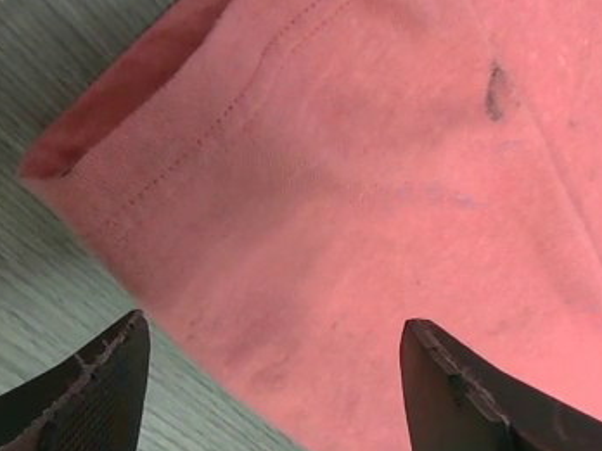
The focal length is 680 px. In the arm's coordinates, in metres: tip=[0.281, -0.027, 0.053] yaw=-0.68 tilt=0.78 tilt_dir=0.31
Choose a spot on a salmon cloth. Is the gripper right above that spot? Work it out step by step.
Salmon cloth: at (511, 88)
Where the gripper would land: (208, 286)
Gap right in the image ≈ 0.104 m
Gap up in the image ≈ 0.052 m
Image right, in the arm's axes = (cos(yaw), sin(yaw)) = (cos(-0.68), sin(-0.68)) = (0.778, -0.629)
Image up, in the arm's axes = (-sin(yaw), cos(yaw)) = (0.629, 0.778)
Move = gap right × image right + gap up × image up = 0.104 × (0.778, -0.629) + 0.052 × (0.629, 0.778) = (0.114, -0.025) m
Goal = tip + move = (0.281, -0.027) + (0.114, -0.025) = (0.395, -0.052) m
Distance to move = √(0.114² + (-0.025)²) = 0.117 m
Lined up (within 0.02 m)? 0.117 ≥ 0.02, so no
